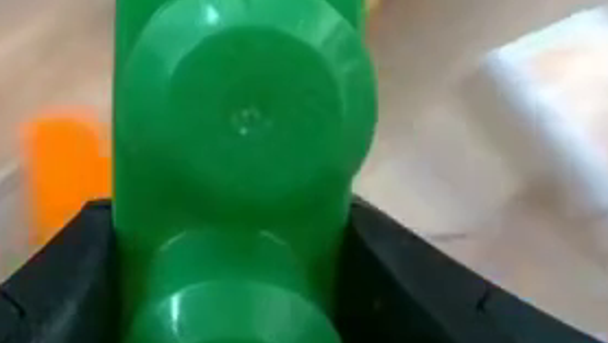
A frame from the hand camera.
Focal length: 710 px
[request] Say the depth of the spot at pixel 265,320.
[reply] 3.0 in
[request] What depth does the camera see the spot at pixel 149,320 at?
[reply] 3.0 in
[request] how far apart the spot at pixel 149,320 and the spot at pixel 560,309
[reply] 8.9 in
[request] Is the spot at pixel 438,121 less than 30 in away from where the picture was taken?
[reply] yes
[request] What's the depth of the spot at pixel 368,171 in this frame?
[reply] 10.8 in
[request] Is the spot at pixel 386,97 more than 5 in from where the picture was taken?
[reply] yes
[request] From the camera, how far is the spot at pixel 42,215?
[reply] 7.8 in
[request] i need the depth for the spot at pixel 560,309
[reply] 10.8 in
